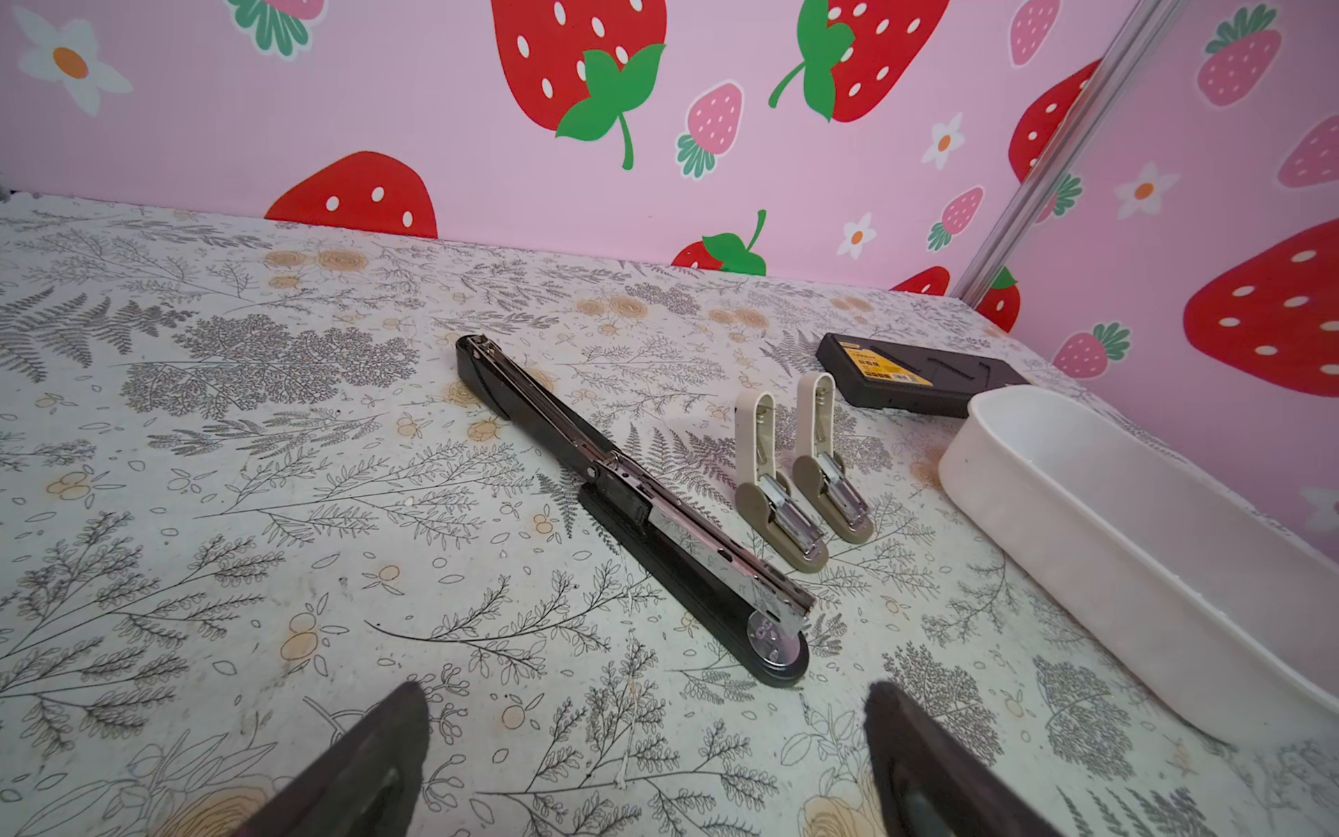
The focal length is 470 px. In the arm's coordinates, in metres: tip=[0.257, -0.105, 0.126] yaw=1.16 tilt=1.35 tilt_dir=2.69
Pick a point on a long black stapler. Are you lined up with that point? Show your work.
Long black stapler: at (746, 602)
Spot straight below the gripper: below the image
Gap right in the image: about 0.076 m
Gap up in the image: about 0.098 m
Image right, in the arm's axes = (cos(yaw), sin(yaw)) = (cos(1.16), sin(1.16)) = (0.399, 0.917)
Image up, in the arm's axes = (-sin(yaw), cos(yaw)) = (-0.917, 0.399)
Move = gap right * image right + gap up * image up = 0.076 * (0.399, 0.917) + 0.098 * (-0.917, 0.399) = (-0.060, 0.109) m
New position = tip + move = (0.257, -0.105) + (-0.060, 0.109) = (0.197, 0.004) m
Distance to move = sqrt((-0.060)^2 + 0.109^2) = 0.124 m
Lined up (within 0.02 m)? 0.124 >= 0.02, so no
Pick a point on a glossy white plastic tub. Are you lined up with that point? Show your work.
Glossy white plastic tub: at (1151, 597)
Spot straight below the gripper: below the image
Gap right in the image: about 0.313 m
Gap up in the image: about 0.111 m
Image right, in the arm's axes = (cos(yaw), sin(yaw)) = (cos(1.16), sin(1.16)) = (0.399, 0.917)
Image up, in the arm's axes = (-sin(yaw), cos(yaw)) = (-0.917, 0.399)
Move = gap right * image right + gap up * image up = 0.313 * (0.399, 0.917) + 0.111 * (-0.917, 0.399) = (0.023, 0.331) m
New position = tip + move = (0.257, -0.105) + (0.023, 0.331) = (0.280, 0.226) m
Distance to move = sqrt(0.023^2 + 0.331^2) = 0.332 m
Lined up (within 0.02 m)? 0.332 >= 0.02, so no
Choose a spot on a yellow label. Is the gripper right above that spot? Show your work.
Yellow label: at (876, 367)
Spot straight below the gripper: below the image
Gap right in the image: about 0.249 m
Gap up in the image: about 0.350 m
Image right, in the arm's axes = (cos(yaw), sin(yaw)) = (cos(1.16), sin(1.16)) = (0.399, 0.917)
Image up, in the arm's axes = (-sin(yaw), cos(yaw)) = (-0.917, 0.399)
Move = gap right * image right + gap up * image up = 0.249 * (0.399, 0.917) + 0.350 * (-0.917, 0.399) = (-0.222, 0.368) m
New position = tip + move = (0.257, -0.105) + (-0.222, 0.368) = (0.035, 0.263) m
Distance to move = sqrt((-0.222)^2 + 0.368^2) = 0.430 m
Lined up (within 0.02 m)? 0.430 >= 0.02, so no
